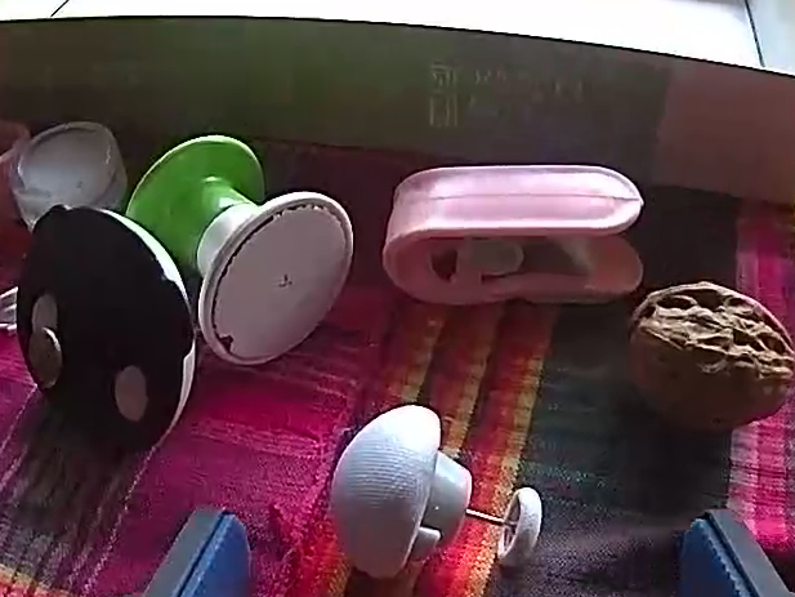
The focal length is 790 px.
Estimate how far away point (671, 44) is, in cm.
22.0
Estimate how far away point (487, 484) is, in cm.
13.1
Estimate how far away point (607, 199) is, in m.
0.143
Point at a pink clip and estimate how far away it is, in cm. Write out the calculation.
Location: (474, 234)
Edge pixels: (386, 237), (623, 233)
Size in pixels = √((623 - 386)² + (237 - 233)²) = 237 px
True size ≈ 4.3 cm
Depth = focal length · true size / size in pixels = 790 · 4.3 / 237 = 14.3 cm
